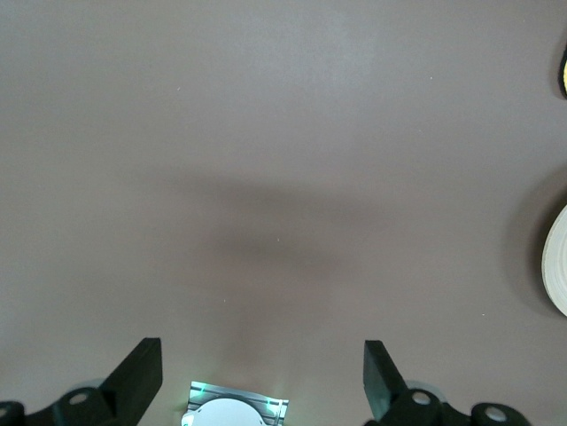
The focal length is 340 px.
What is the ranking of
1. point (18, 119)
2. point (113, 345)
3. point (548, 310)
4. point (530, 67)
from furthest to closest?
point (113, 345) > point (548, 310) > point (18, 119) > point (530, 67)

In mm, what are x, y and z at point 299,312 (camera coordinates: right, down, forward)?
(25, 173, 618)

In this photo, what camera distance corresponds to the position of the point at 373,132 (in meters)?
0.520

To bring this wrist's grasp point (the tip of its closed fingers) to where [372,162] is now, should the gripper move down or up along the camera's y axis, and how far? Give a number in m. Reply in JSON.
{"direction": "up", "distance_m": 0.146}

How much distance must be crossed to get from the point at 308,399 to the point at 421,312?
282mm

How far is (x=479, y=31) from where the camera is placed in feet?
1.555

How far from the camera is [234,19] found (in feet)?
1.578

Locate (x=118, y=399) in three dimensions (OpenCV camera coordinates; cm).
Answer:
(-5.6, 6.1, 11.4)

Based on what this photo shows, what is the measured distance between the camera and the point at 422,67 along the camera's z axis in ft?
1.609

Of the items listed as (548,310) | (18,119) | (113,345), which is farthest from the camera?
(113,345)

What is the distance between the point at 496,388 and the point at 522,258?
26.9cm

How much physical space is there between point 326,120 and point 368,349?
42.9 centimetres

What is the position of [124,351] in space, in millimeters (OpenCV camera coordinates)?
(-313, 261, 660)

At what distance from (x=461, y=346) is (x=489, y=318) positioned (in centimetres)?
7.3

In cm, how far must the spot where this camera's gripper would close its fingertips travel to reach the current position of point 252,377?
56.2

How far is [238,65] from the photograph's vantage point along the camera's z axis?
499 millimetres

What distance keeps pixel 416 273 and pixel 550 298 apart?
219mm

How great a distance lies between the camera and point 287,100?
0.510 meters

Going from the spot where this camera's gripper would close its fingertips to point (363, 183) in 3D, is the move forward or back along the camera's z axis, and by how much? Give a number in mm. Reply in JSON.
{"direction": "forward", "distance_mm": 379}

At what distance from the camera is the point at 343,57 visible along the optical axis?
49.1 cm

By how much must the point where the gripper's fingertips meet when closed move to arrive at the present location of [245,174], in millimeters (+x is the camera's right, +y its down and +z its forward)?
(-54, -129, 381)

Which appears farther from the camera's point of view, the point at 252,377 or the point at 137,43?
the point at 252,377

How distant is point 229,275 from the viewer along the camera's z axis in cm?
60.1

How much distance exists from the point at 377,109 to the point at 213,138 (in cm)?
25.4

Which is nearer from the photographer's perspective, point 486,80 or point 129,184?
point 486,80

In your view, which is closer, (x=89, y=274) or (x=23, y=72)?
(x=23, y=72)

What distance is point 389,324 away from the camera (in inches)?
24.34
